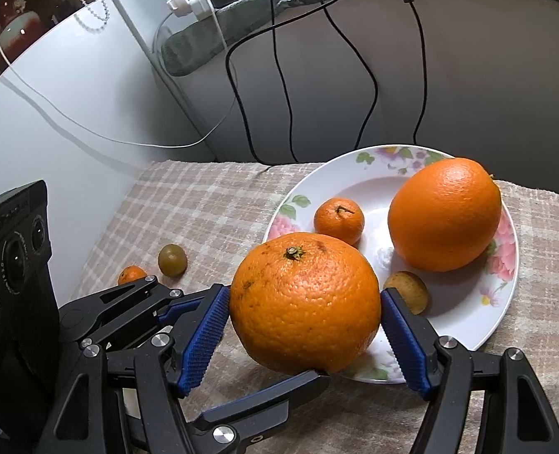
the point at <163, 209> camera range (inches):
14
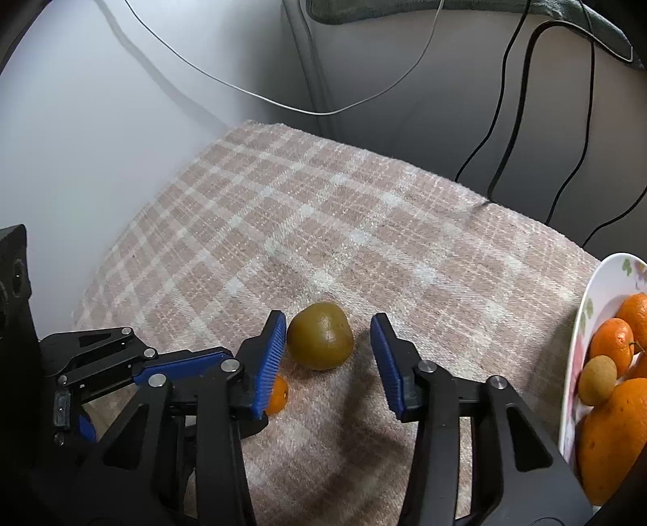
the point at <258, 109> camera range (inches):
13
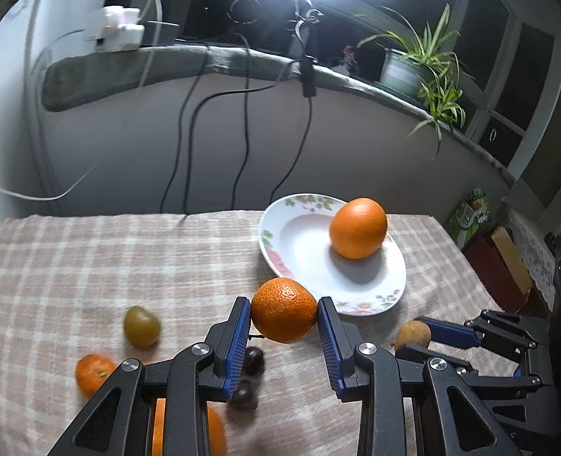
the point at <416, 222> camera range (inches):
16
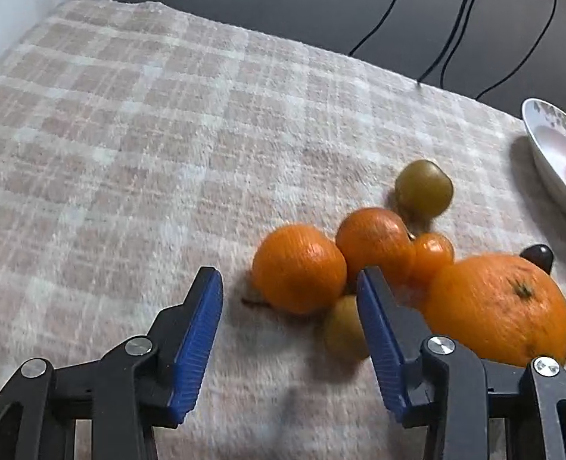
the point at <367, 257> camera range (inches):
6
